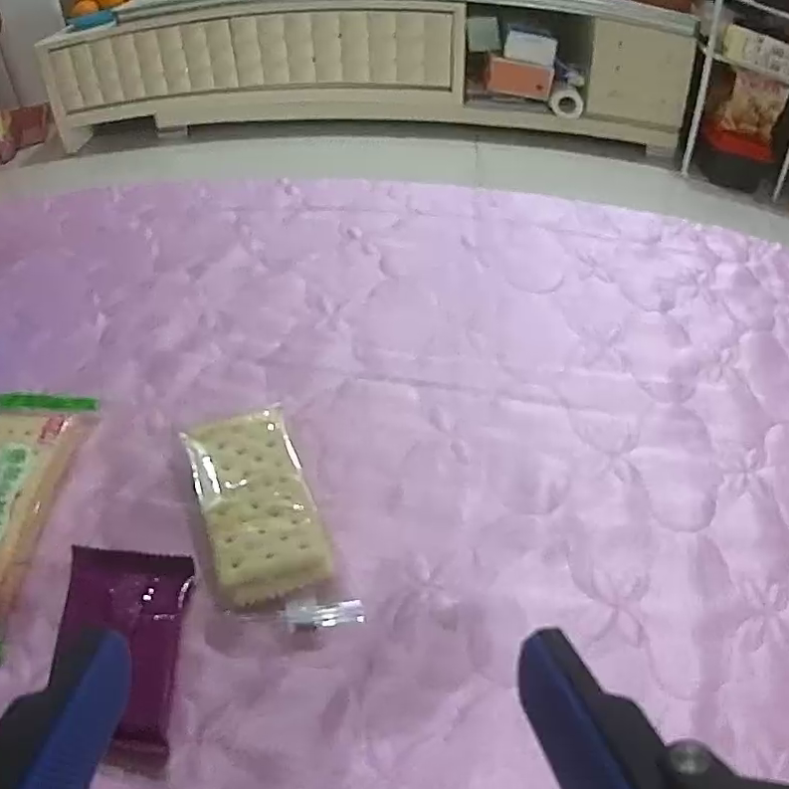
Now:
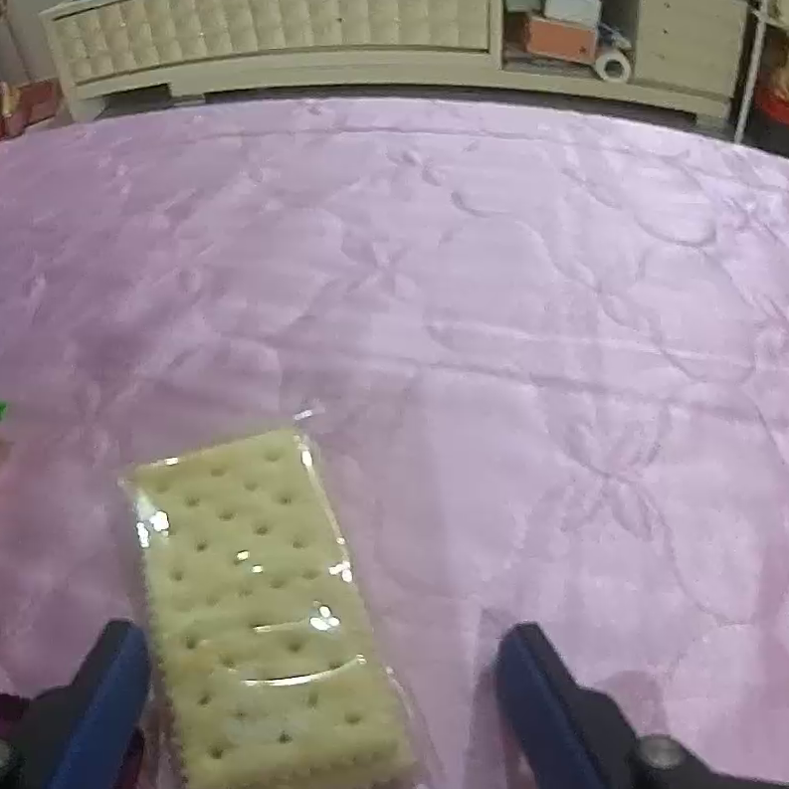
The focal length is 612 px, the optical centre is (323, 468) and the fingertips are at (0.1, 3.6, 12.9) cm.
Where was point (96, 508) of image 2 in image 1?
[158, 456]
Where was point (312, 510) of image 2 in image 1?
[287, 451]
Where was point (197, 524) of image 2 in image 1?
[224, 457]
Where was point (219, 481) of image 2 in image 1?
[235, 434]
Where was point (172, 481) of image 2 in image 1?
[209, 435]
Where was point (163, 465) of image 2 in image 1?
[204, 427]
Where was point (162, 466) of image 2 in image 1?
[203, 428]
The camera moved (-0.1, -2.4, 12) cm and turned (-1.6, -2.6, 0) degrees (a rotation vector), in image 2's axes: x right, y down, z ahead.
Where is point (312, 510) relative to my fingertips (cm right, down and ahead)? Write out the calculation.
Same point in image 1: (287, 451)
Lens distortion: small
With the camera's turn undone = (287, 451) rotated by (1.6, 2.6, 0) degrees = (315, 434)
Shift in y = 434 - 510 = -76 px
Pixels from centre = 434 - 468 = -34 px
Depth = (focal length * move down - pixels from centre * move ahead) / shift = (612 * (-2.4) - (-34) * 12) / (-76) = (-1468.8 - (-408)) / (-76) = -1060.8 / (-76) = 14.0 cm
Right of the camera = (x - centre x) * depth / focal length = (312 - 323) * 14.0 / 612 = -0.3 cm
Down from the camera = (y - centre y) * depth / focal length = (510 - 468) * 14.0 / 612 = 1.0 cm
From the fingertips = (right, down, depth) - fingertips = (-0.3, 1.0, 14.0) - (0.1, 3.6, 12.9) = (-0.4, -2.6, 1.1) cm
Would closing now pinch that exact spot? no
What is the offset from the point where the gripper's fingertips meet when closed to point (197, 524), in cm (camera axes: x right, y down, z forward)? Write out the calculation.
Same point in image 1: (224, 457)
Lens distortion: small
With the camera's turn undone = (224, 457) rotated by (1.6, 2.6, 0) degrees = (252, 440)
Shift in y = 440 - 524 = -84 px
Pixels from centre = 440 - 468 = -28 px
Depth = (focal length * move down - pixels from centre * move ahead) / shift = (612 * (-2.4) - (-28) * 12) / (-84) = (-1468.8 - (-336)) / (-84) = -1132.8 / (-84) = 13.5 cm
Right of the camera = (x - centre x) * depth / focal length = (197 - 323) * 13.5 / 612 = -2.8 cm
Down from the camera = (y - centre y) * depth / focal length = (524 - 468) * 13.5 / 612 = 1.2 cm
From the fingertips = (right, down, depth) - fingertips = (-2.8, 1.2, 13.5) - (0.1, 3.6, 12.9) = (-2.9, -2.4, 0.6) cm
Would closing now pinch that exact spot? no
